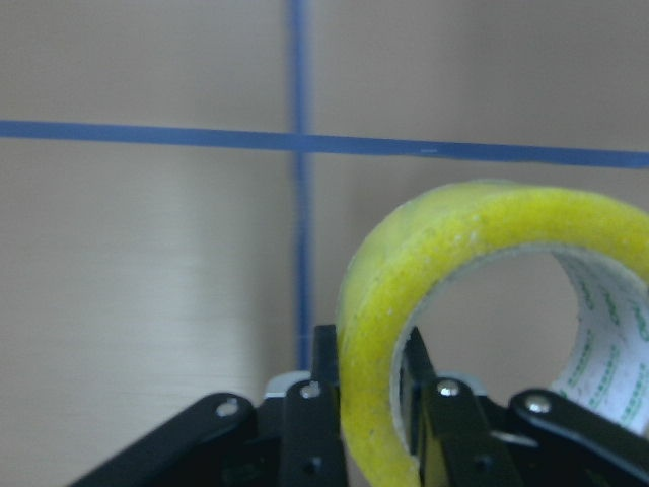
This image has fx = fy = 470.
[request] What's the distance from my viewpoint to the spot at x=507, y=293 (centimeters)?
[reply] 30.6 cm
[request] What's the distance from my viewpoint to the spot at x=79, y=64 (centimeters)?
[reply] 28.1 cm
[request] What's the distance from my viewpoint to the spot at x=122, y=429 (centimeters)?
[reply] 32.1 cm
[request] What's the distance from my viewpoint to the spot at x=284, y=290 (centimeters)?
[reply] 30.6 cm
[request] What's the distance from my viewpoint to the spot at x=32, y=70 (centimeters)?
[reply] 28.1 cm
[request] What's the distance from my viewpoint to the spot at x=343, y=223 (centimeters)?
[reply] 29.9 cm
